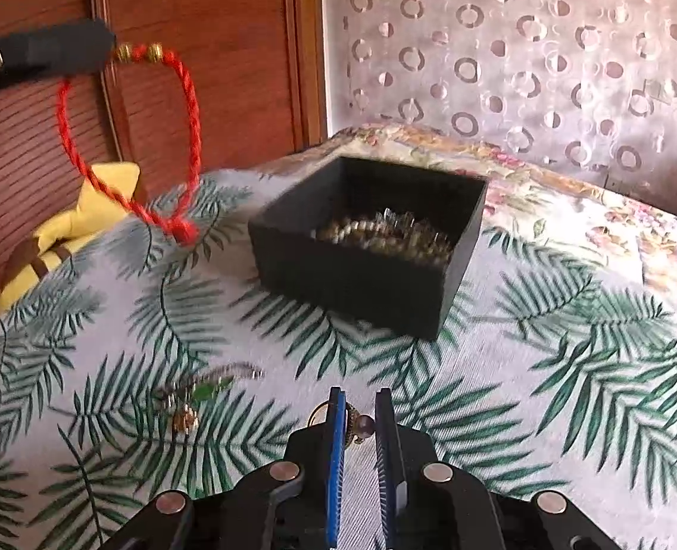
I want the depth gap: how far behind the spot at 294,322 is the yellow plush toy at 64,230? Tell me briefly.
That's about 27.5 cm.
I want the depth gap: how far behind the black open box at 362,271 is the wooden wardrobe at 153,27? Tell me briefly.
That's about 50.4 cm.
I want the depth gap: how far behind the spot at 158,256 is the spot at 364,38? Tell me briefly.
That's about 154.9 cm.
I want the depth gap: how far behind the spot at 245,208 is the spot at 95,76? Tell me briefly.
That's about 28.5 cm.
